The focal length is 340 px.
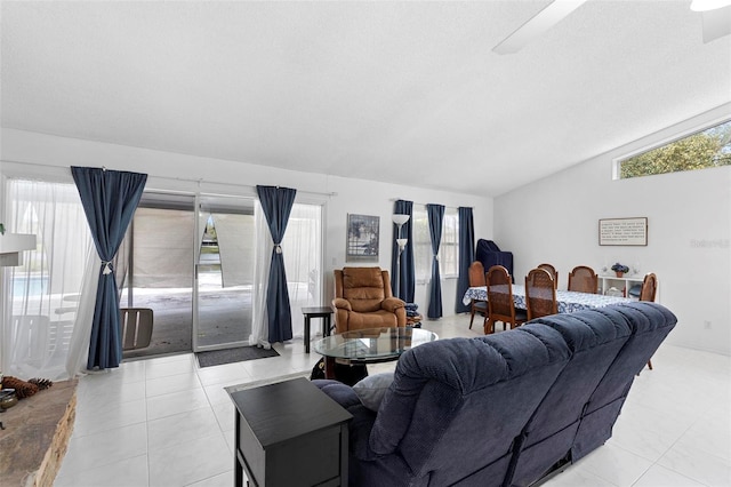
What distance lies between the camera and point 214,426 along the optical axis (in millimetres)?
2385

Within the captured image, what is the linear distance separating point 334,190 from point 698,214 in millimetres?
4752

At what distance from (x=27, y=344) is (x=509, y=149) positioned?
226 inches

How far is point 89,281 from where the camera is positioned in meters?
3.35

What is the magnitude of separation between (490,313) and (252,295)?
3.05 metres

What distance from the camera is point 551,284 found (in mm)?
3592

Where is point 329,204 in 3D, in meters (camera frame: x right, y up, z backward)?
(-0.51, 0.56, -4.87)

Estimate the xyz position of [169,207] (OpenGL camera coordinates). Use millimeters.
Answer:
(-3313, 608, -5816)

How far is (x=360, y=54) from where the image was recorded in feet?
8.52

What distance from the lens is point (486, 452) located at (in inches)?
53.3

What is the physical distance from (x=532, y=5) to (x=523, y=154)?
288 cm

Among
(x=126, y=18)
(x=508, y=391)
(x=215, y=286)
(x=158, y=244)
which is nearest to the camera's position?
(x=508, y=391)

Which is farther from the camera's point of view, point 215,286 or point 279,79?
point 215,286

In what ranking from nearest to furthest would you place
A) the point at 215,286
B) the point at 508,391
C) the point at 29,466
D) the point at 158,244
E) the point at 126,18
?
the point at 508,391 < the point at 29,466 < the point at 126,18 < the point at 215,286 < the point at 158,244

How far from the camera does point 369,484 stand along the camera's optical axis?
1319 millimetres

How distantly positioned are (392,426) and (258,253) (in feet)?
11.5

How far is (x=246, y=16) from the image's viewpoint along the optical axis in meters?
2.17

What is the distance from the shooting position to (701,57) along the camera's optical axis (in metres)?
3.21

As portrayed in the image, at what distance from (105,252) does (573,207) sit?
6429mm

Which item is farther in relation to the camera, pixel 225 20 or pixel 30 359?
pixel 30 359

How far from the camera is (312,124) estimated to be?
3.54 meters

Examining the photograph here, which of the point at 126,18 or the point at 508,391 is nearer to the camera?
the point at 508,391

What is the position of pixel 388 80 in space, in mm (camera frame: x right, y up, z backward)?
(200, 1389, -2936)
